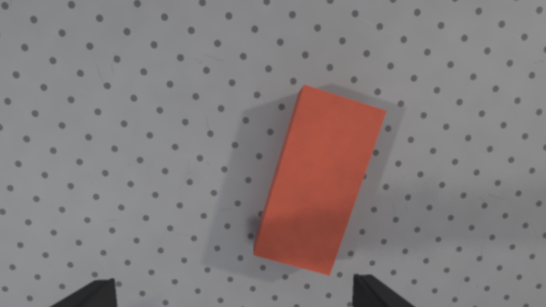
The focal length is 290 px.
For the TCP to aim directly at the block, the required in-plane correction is 4.8 cm right and 4.5 cm up.
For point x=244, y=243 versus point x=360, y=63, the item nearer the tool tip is point x=244, y=243.
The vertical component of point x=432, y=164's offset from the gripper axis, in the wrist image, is 5.2 cm up.
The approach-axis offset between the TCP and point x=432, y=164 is 8.2 cm.
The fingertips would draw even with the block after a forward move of 5.6 cm.
